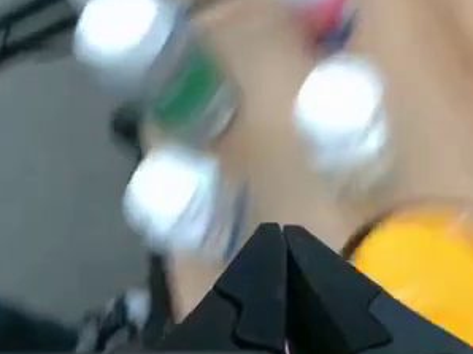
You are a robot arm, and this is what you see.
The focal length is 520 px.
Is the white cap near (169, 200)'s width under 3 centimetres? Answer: no
